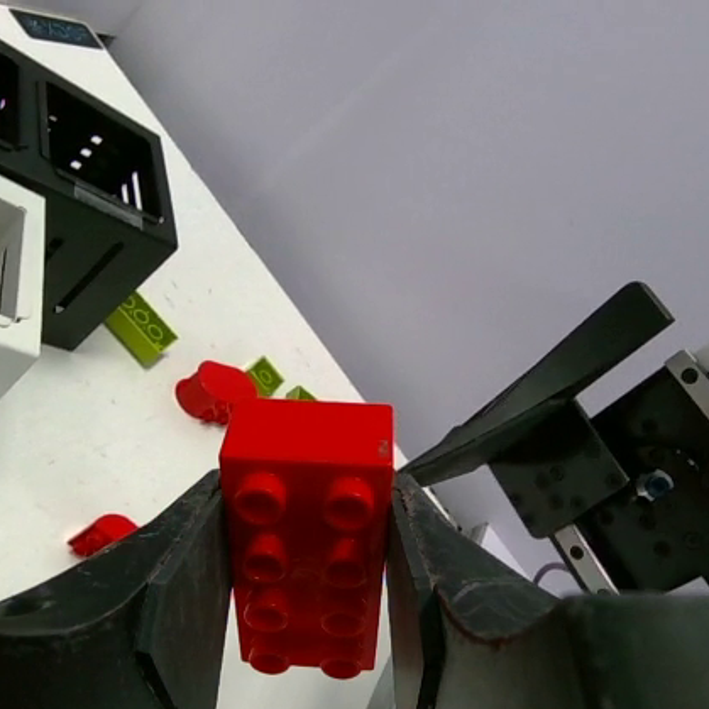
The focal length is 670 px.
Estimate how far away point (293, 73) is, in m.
0.730
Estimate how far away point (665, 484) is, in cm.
25.7
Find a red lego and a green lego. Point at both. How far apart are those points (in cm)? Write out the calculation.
Red lego: at (303, 464), depth ≈ 11.8 cm
Green lego: at (134, 322), depth ≈ 52.1 cm
Offset across the image ≈ 17.1 cm
Depth offset = 52.1 - 11.8 = 40.3 cm
Total distance = sqrt(offset across the image^2 + depth offset^2) = sqrt(17.1^2 + 40.3^2) = 43.8 cm
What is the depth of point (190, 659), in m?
0.100
